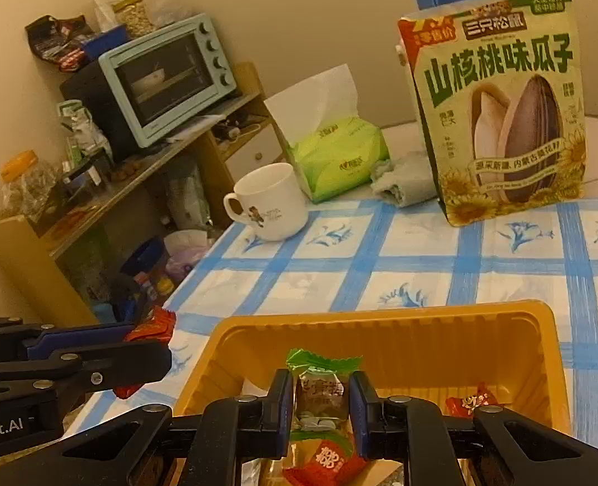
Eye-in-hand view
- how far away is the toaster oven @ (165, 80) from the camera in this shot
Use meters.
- Around 1.114 m.
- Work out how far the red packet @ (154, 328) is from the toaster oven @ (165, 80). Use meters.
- 1.117 m or so.
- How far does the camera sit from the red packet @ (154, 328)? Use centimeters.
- Depth: 17.9 cm.
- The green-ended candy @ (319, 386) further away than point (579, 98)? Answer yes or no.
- No
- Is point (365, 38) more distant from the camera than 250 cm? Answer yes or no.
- No
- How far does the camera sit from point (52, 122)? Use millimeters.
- That's 1094 mm.
